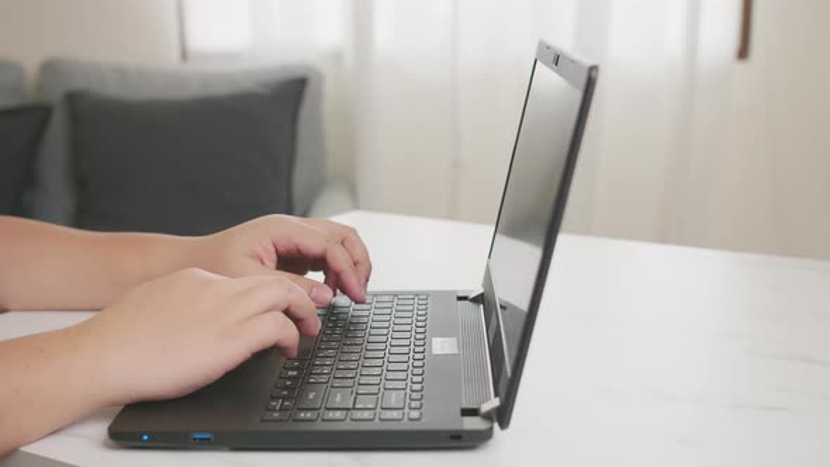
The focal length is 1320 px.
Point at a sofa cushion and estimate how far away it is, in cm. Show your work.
Position in the image: (166, 87)
Edges: (48, 127), (321, 113)
Apparent span = sqrt((321 - 48)^2 + (127 - 113)^2) = 273 px
Physical span: about 46.9 cm
Depth = focal length * physical span / apparent span = 1320 * 46.9 / 273 = 226.8 cm
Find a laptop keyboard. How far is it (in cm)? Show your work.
Position in the image: (358, 365)
Edges: (263, 421), (426, 317)
Apparent span = sqrt((426 - 263)^2 + (421 - 317)^2) = 193 px
Physical span: about 13.0 cm
Depth = focal length * physical span / apparent span = 1320 * 13.0 / 193 = 88.9 cm
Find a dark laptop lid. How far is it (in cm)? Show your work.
Position in the image: (532, 211)
Edges: (498, 422), (563, 51)
Apparent span = sqrt((563 - 498)^2 + (422 - 51)^2) = 377 px
Physical span: about 24.4 cm
Depth = focal length * physical span / apparent span = 1320 * 24.4 / 377 = 85.4 cm
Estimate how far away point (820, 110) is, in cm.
194.8
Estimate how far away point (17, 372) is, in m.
0.832
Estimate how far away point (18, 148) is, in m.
2.049
